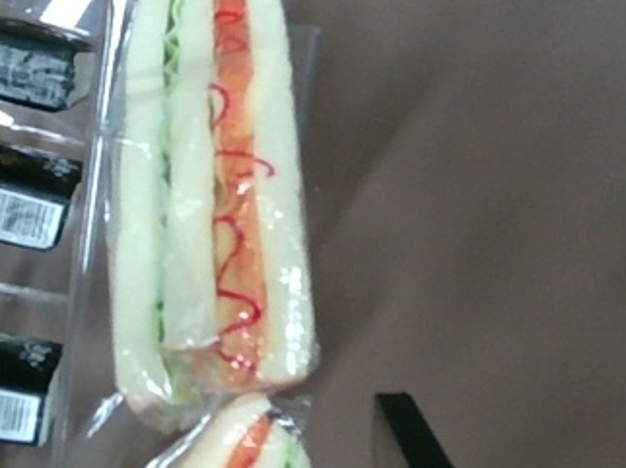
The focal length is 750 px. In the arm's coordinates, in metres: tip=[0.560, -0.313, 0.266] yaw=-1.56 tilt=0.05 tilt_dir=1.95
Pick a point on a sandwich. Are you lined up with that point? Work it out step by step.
Sandwich: pixel (212, 319)
Where the gripper would land: (172, 348)
Offset right in the picture ≈ 0.010 m
Offset up in the picture ≈ 0.005 m
Picture right, in the arm's axes = (cos(yaw), sin(yaw)) = (cos(-1.56), sin(-1.56)) = (0.011, -1.000)
Picture up, in the arm's axes = (-sin(yaw), cos(yaw)) = (1.000, 0.011)
Move = offset right × picture right + offset up × picture up = 0.010 × (0.011, -1.000) + 0.005 × (1.000, 0.011) = (0.005, -0.010) m
Goal = tip + move = (0.560, -0.313) + (0.005, -0.010) = (0.565, -0.323) m
Length of the move = √(0.005² + (-0.010)²) = 0.011 m
Lined up (within 0.02 m)? 0.011 < 0.02, so yes
